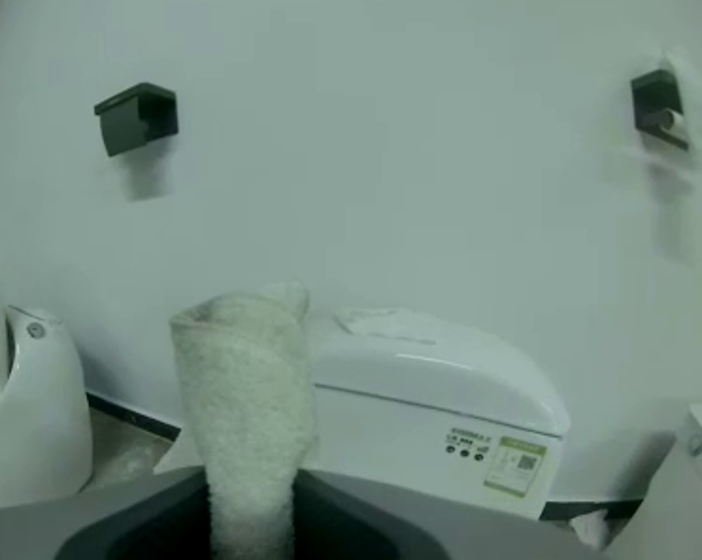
How much distance separates the camera from the toilet tank at x=453, y=400, in cm? No need to be exact. Just the number. It may not be in the frame, in which case answer 'N/A'.
30

Point to any cloth. It may not be in the frame, in which case answer 'N/A'.
x=246, y=472

